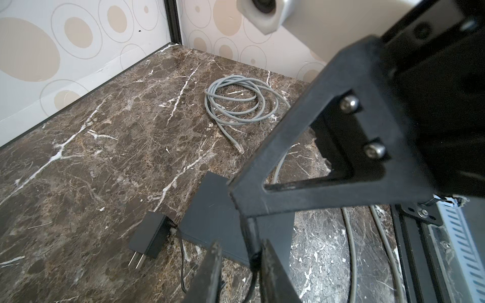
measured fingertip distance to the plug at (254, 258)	1 centimetre
